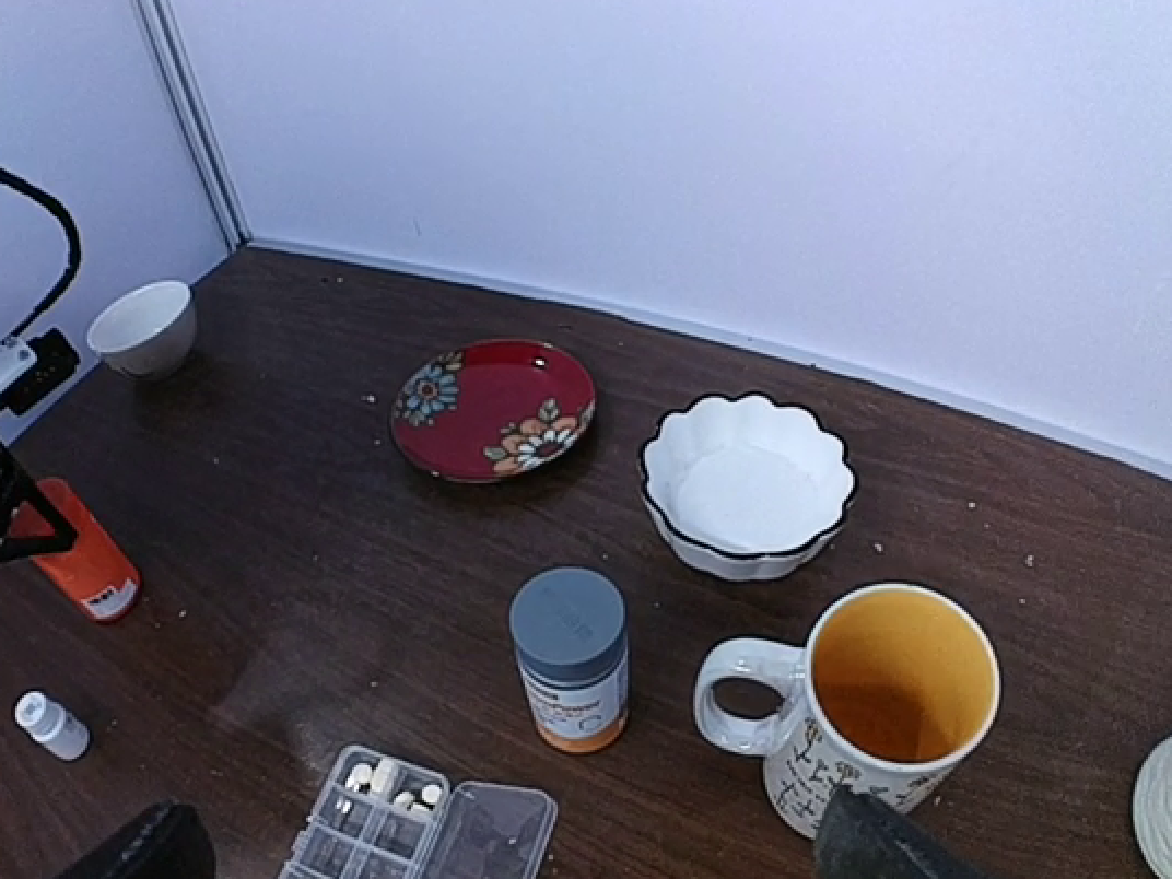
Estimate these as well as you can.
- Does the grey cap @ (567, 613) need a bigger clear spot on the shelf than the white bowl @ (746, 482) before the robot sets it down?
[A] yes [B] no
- B
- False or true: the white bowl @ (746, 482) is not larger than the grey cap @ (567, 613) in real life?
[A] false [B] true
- A
